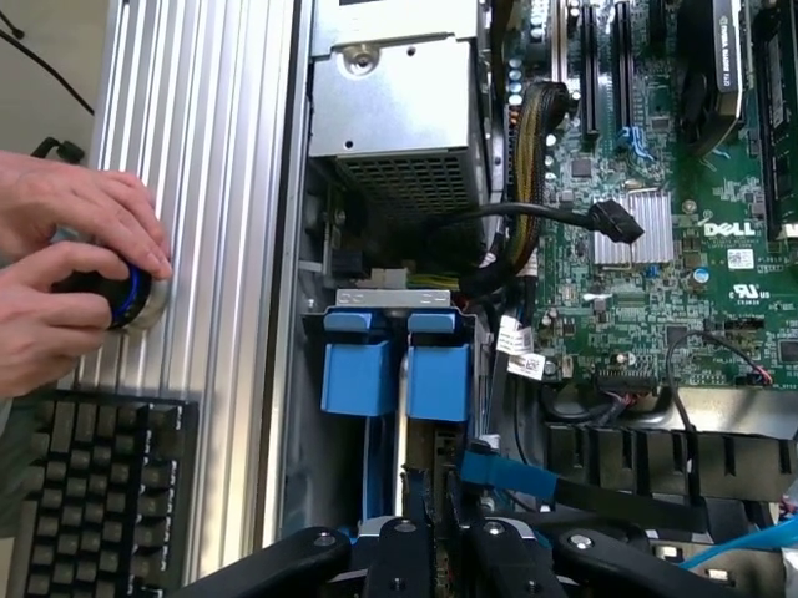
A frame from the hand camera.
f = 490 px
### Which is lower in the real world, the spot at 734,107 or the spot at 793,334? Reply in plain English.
The spot at 793,334 is lower.

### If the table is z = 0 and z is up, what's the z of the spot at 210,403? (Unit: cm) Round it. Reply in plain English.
It's 0 centimeters up.

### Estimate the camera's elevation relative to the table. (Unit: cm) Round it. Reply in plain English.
It's 34 centimeters up.

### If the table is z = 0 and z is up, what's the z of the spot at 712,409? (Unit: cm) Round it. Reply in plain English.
It's 0 centimeters up.

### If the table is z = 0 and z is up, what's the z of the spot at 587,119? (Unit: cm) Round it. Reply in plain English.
It's 3 centimeters up.

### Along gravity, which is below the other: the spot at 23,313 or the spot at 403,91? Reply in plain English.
The spot at 23,313 is lower.

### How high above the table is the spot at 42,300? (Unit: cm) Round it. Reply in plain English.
Its height is 9 centimeters.

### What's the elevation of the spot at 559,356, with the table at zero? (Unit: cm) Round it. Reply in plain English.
Its height is 2 centimeters.

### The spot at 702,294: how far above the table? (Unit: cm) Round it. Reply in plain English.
It's 2 centimeters up.

